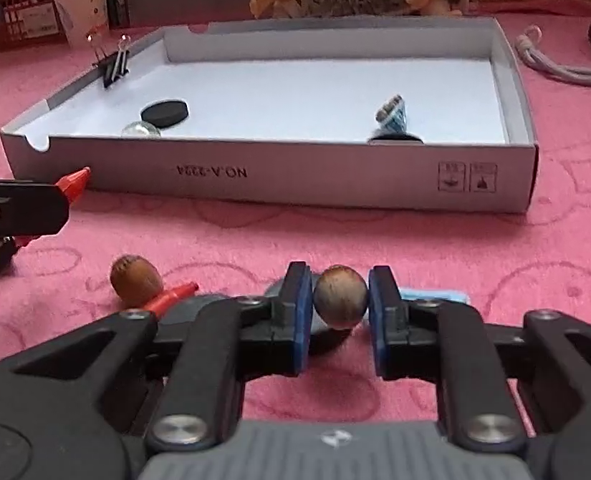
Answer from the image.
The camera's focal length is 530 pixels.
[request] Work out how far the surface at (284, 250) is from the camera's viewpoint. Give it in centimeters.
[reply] 23.8 centimeters
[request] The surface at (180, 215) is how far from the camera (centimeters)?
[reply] 26.8 centimeters
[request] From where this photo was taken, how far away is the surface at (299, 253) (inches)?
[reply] 9.2 inches
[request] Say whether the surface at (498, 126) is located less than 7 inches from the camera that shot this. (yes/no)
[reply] no
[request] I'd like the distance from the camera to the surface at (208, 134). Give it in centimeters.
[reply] 34.0 centimeters
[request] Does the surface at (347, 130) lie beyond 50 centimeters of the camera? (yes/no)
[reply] no
